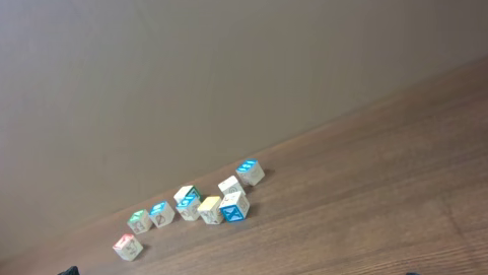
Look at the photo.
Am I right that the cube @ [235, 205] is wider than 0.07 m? no
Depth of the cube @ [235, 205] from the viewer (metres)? 0.463 m
